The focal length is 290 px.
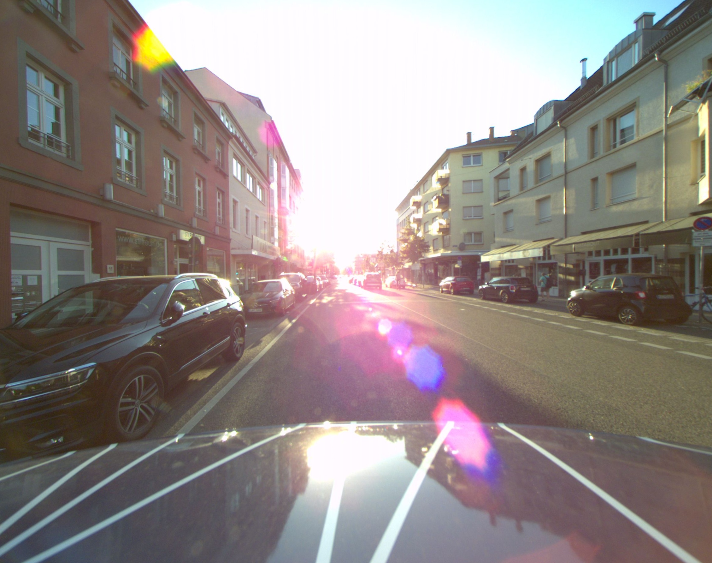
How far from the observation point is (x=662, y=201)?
39.2 ft

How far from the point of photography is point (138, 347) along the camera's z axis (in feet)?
9.72

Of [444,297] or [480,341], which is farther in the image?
[444,297]

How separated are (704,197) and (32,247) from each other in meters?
19.9

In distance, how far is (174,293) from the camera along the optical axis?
3873 millimetres

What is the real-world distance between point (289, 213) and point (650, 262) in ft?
101

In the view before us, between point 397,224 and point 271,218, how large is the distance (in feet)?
143

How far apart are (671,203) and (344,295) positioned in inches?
689

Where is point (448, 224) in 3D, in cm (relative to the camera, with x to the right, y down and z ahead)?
(1121, -684, 3468)

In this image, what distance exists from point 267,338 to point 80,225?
561 cm

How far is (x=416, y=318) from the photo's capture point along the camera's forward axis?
33.9 feet

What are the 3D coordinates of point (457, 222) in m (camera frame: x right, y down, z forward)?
(12.07, -6.98, 34.16)

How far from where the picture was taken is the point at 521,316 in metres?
11.3

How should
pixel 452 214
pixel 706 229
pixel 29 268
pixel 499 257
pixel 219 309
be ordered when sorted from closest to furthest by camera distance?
pixel 219 309 < pixel 29 268 < pixel 706 229 < pixel 499 257 < pixel 452 214

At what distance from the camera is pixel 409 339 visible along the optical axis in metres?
7.20

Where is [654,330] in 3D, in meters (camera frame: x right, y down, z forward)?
(8.82, 1.44, 8.55)

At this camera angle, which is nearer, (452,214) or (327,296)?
(327,296)

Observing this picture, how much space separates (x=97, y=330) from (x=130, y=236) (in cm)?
638

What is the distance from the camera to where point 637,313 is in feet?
27.8

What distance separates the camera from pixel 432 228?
41051 millimetres

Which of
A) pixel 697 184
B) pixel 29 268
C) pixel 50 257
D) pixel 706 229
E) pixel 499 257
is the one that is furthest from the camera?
pixel 499 257

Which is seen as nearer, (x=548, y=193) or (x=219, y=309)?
(x=219, y=309)

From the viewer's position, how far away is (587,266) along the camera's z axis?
52.2ft
